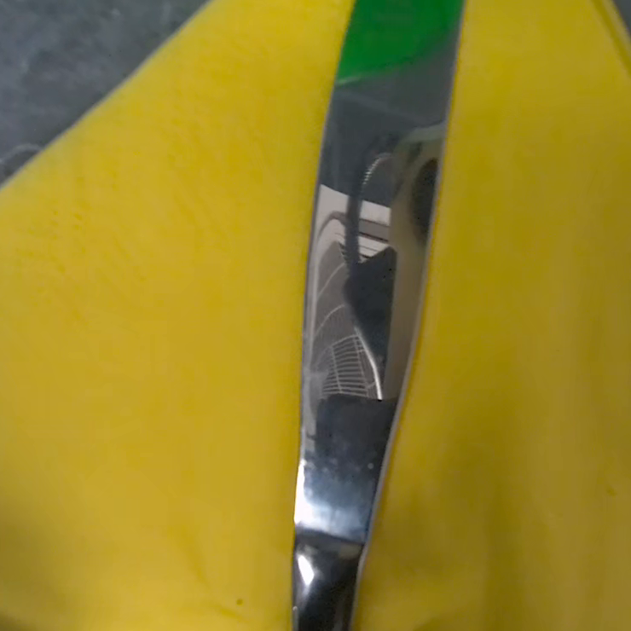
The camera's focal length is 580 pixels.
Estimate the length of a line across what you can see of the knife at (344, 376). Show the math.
Actual size ≈ 1.5 cm
Endpoints: (302, 370), (404, 385)
Size in the image = √((404 - 302)² + (385 - 370)²) = 103 px
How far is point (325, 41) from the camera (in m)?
0.076
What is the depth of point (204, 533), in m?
0.098
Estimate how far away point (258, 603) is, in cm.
9.9
